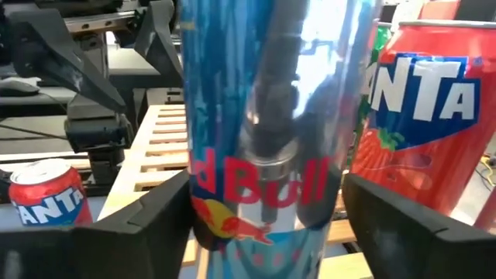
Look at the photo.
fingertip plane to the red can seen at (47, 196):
13.7 centimetres.
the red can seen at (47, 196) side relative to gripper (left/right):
Left.
